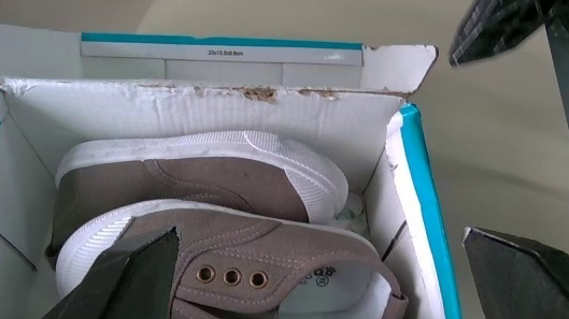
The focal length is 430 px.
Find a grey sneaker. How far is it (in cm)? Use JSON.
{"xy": [256, 172], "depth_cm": 18.2}
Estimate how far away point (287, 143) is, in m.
0.188
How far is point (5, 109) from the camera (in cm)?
18.3
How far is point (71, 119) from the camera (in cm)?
19.1
